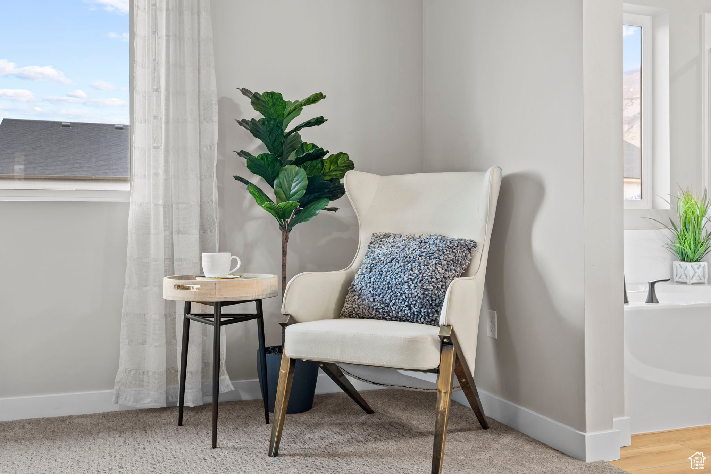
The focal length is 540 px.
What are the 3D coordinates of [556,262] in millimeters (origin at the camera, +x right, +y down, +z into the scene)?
(716, 90, 1934)

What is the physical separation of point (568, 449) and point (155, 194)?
6.16ft

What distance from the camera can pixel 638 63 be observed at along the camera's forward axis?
117 inches

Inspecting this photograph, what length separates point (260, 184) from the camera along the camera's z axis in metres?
2.61

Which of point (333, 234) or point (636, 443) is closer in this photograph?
point (636, 443)

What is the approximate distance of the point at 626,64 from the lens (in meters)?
2.97

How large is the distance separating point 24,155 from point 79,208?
326 millimetres

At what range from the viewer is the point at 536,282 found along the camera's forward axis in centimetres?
204

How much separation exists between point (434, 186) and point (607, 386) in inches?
40.2

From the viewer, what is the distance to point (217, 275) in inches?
79.8

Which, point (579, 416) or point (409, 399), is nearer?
point (579, 416)

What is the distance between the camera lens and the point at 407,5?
2895 millimetres

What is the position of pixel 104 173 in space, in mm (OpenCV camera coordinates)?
(-1129, -287, 2439)

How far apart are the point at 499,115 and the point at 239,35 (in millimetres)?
1274

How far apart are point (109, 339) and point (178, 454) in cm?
78

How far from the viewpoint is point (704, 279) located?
2.84m

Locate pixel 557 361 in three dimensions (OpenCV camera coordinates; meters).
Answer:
(0.71, 0.44, 1.92)

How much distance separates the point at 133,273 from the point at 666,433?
2.19 metres

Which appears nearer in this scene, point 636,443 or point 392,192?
point 636,443

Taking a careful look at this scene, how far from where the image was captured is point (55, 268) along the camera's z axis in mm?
2309

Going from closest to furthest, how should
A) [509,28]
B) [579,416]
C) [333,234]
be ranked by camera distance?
[579,416]
[509,28]
[333,234]

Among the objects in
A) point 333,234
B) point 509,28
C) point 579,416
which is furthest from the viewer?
point 333,234

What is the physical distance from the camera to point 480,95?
2.40 m
